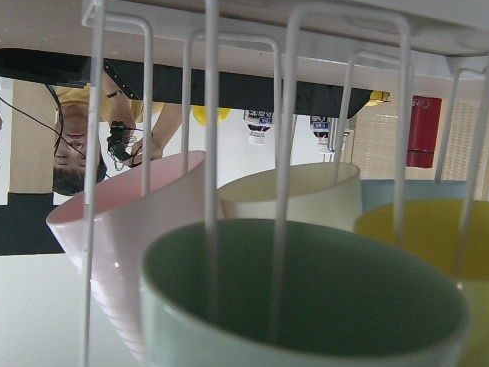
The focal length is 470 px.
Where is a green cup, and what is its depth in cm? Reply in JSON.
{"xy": [302, 315], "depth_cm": 14.5}
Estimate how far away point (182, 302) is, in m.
0.127
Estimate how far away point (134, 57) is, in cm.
50.7
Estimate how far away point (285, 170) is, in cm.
13.4
